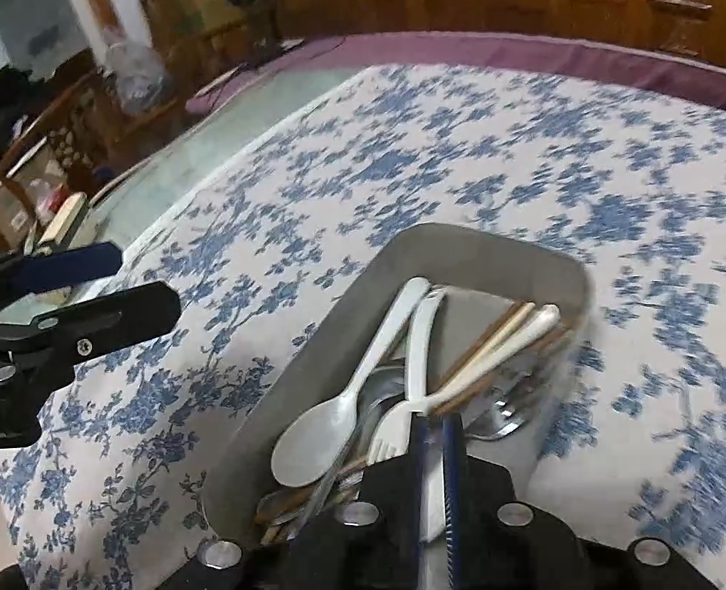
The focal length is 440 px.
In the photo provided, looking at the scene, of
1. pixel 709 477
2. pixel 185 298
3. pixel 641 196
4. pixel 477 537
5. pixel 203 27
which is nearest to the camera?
pixel 477 537

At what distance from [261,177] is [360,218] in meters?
0.156

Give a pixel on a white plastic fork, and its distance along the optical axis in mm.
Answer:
[396, 419], 227 mm

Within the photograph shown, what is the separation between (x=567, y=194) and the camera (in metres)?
0.318

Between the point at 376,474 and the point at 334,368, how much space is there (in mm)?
166

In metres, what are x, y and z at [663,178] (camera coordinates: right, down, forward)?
(0.255, -0.107, 0.306)

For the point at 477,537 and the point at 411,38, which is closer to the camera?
the point at 477,537

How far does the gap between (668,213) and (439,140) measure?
9.03 inches

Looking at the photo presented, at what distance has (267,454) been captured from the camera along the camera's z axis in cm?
22.7

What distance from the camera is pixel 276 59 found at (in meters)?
1.219

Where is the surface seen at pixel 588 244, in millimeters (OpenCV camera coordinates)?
(157, -38, 280)

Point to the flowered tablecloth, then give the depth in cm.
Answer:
(720, 266), 23.4 cm

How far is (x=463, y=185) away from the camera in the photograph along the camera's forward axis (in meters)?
0.355

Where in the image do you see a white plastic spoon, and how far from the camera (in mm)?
[321, 430], 232 mm

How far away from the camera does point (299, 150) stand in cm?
47.2

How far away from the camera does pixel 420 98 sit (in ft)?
1.623

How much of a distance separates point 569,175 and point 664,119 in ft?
0.586

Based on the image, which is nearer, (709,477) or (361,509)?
(361,509)

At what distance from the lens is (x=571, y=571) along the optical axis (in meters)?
0.054

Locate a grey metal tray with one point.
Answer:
[321,337]
